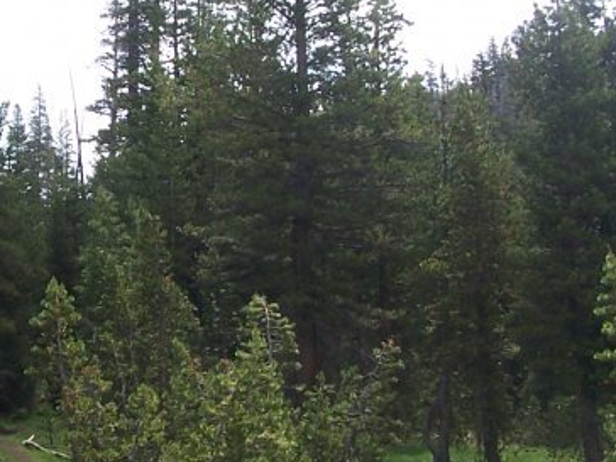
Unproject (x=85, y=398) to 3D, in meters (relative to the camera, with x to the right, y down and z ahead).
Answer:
(-6.28, 4.75, 26.40)

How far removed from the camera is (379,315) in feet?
124

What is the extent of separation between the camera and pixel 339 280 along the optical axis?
124ft

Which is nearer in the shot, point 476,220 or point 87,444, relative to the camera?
point 87,444

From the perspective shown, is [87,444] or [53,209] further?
[53,209]

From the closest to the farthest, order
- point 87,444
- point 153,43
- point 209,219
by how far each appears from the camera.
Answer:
point 87,444
point 209,219
point 153,43

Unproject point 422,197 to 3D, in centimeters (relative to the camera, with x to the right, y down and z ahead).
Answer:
(449, -142, 3985)

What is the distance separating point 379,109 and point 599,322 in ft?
35.7

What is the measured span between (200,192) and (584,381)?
24147 mm

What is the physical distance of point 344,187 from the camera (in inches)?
1484

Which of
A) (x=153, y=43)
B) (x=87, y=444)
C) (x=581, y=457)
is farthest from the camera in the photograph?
(x=153, y=43)

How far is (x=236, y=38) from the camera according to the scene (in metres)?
39.1

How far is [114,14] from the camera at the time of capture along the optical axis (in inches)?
2532

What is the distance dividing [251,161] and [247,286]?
5158 millimetres

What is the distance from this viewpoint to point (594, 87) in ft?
117

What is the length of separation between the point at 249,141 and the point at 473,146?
8.35 m

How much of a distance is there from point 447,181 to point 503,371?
8.61 m

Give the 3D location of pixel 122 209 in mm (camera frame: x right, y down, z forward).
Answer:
(-10660, -1262, 53774)

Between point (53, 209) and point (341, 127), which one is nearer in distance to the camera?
point (341, 127)

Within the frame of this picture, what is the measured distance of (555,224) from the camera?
117 ft

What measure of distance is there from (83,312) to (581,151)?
85.5 feet

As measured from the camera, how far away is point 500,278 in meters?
36.0

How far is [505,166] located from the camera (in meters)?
38.9
